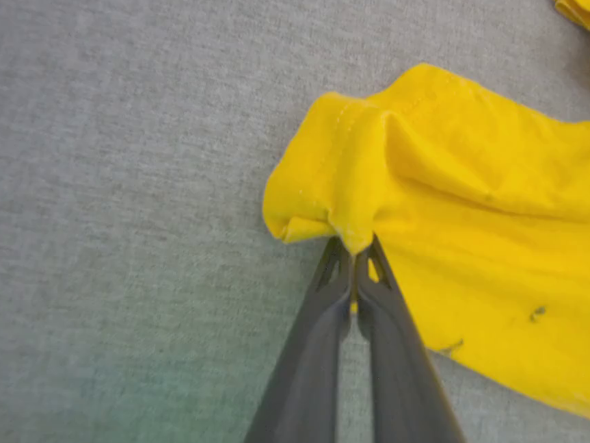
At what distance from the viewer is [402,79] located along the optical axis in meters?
0.12

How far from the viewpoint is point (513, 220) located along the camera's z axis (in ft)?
0.37

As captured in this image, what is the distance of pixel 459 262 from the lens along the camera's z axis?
0.10 meters

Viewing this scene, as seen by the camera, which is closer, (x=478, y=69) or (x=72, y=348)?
(x=72, y=348)

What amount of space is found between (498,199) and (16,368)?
0.498ft

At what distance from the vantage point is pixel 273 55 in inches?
4.58

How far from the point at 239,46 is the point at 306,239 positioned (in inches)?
2.73

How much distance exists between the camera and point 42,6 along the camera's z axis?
110 millimetres

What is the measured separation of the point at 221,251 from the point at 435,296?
0.07 meters

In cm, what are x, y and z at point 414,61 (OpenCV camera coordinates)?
(4.7, -6.3, 12.4)

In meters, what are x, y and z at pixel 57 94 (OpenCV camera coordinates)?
(-0.071, -0.038, 0.106)

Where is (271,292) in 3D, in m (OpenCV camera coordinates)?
(-0.007, 0.022, 0.106)

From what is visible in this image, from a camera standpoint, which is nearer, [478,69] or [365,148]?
[365,148]

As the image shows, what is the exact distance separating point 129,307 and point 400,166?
0.299 feet

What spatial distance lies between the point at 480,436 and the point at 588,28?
0.19 metres

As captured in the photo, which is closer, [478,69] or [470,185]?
[470,185]

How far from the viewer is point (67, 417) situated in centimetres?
9.8

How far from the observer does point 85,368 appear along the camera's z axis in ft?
0.33

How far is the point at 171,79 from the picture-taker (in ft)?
0.36

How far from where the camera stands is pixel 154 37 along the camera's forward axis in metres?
0.11

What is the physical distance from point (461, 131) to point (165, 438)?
13.3 cm
